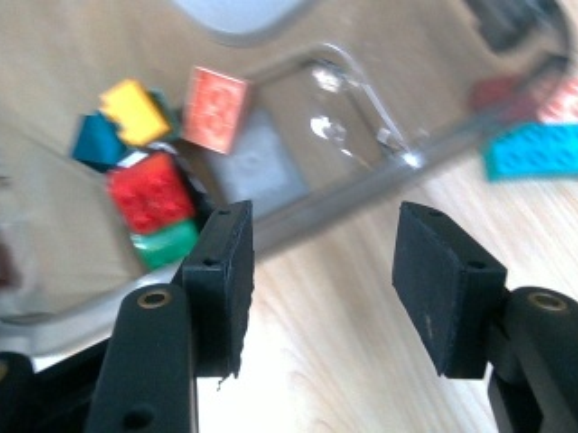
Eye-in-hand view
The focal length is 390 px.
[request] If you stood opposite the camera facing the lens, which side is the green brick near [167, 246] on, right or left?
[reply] right
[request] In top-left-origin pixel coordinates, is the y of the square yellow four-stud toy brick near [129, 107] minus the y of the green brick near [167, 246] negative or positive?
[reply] negative
